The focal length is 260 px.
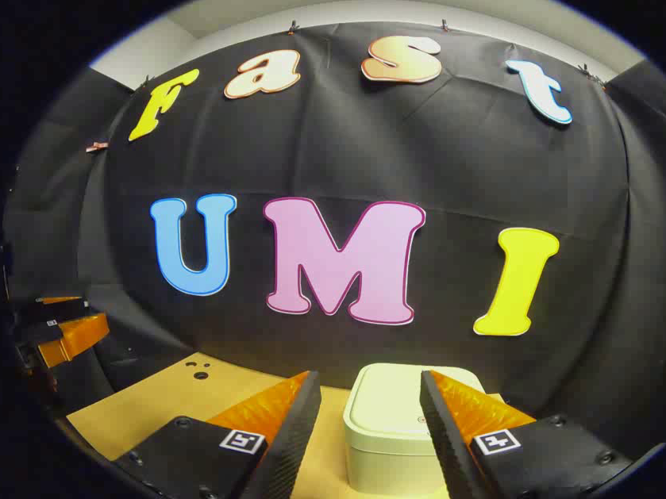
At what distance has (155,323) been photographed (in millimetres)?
751

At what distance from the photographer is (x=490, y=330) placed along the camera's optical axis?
0.482m

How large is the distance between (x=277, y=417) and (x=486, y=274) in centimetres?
51.7

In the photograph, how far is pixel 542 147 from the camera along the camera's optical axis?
1.276 ft

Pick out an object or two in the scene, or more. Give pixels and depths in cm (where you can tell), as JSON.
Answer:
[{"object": "yellow wood-grain counter", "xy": [180, 393], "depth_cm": 54.8}, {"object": "pale cream bin", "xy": [390, 434], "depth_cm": 21.2}, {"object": "desk", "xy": [148, 416]}]

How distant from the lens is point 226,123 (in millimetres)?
550

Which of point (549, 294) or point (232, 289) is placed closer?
point (549, 294)

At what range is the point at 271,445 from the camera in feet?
0.212

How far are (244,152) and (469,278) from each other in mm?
605

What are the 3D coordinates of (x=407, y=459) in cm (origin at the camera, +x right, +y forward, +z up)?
(7.9, 20.1, -29.4)

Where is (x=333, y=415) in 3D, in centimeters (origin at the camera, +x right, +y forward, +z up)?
(-1.6, 54.4, -49.3)

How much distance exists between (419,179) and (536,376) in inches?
27.49

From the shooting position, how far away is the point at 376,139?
0.482m

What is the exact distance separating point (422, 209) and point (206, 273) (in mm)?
550

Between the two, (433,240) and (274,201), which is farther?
(274,201)

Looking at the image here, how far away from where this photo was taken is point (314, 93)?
49.5 centimetres

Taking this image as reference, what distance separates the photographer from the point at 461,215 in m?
0.463

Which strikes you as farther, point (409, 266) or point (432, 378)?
point (409, 266)
